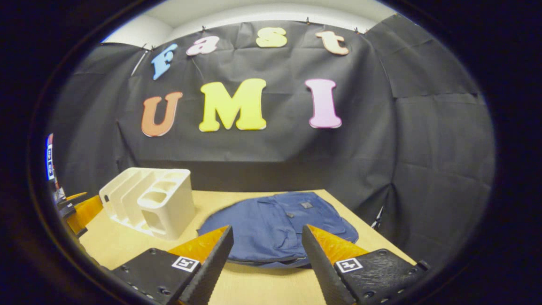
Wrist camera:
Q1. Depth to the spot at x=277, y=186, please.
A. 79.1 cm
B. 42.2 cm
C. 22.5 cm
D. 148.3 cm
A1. A.

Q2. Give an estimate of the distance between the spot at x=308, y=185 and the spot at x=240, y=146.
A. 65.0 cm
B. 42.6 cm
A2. B.

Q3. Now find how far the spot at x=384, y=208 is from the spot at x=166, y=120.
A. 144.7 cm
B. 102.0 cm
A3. A.

